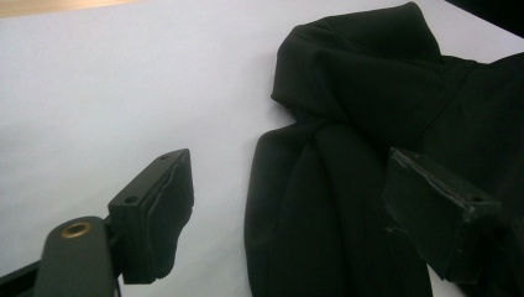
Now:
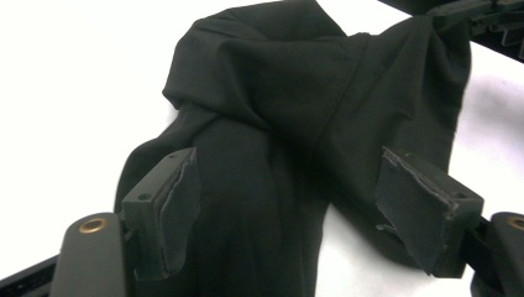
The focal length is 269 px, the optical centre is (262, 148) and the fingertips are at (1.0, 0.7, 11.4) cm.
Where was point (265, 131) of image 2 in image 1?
[365, 138]
